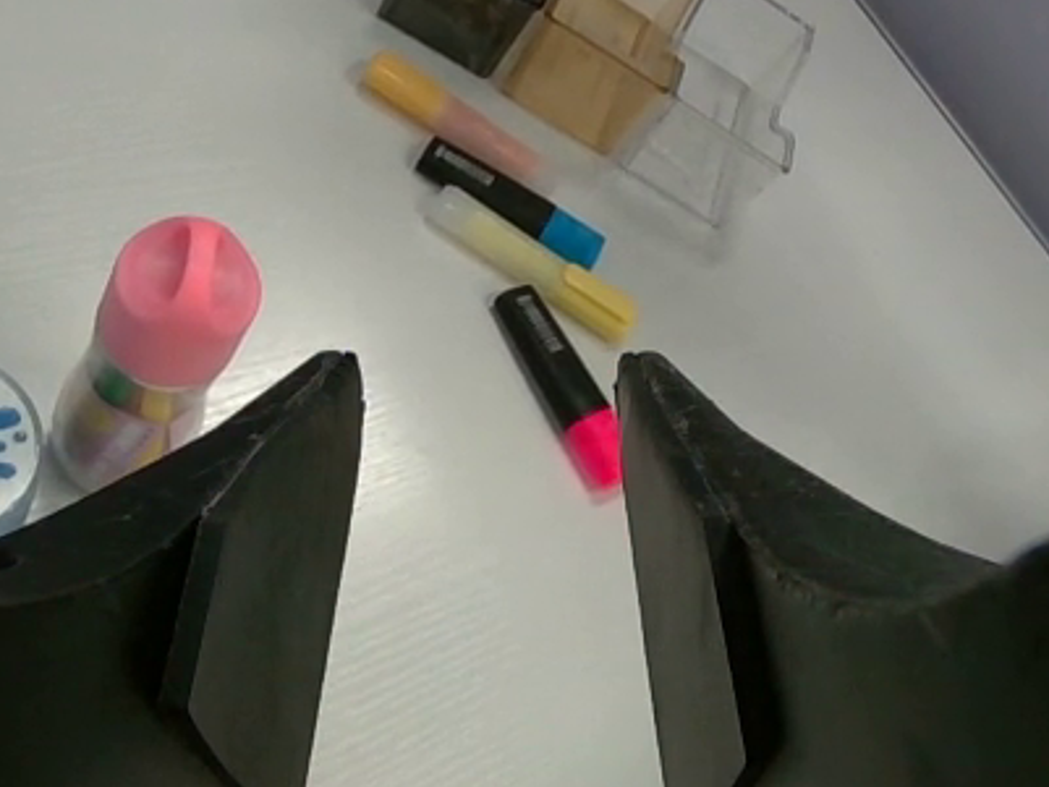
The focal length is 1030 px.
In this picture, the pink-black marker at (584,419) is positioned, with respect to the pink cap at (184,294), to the right.
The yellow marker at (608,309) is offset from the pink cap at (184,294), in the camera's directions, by 13.4 centimetres right, 1.6 centimetres down and 23.0 centimetres forward.
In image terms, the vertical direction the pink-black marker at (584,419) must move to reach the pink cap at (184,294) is up.
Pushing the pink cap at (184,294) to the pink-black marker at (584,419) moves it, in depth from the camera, farther
